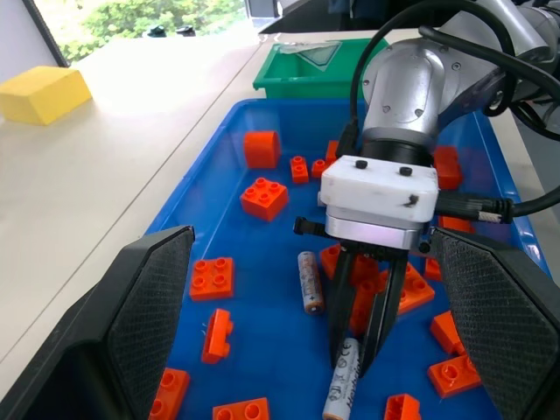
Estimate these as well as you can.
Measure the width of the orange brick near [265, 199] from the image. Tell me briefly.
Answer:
Side to side, the width of the orange brick near [265, 199] is about 3.7 cm.
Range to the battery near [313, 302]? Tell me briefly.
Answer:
Measured from the camera, the battery near [313, 302] is 22.2 cm away.
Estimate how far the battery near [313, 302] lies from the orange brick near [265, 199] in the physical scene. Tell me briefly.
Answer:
The orange brick near [265, 199] and the battery near [313, 302] are 10.2 cm apart.
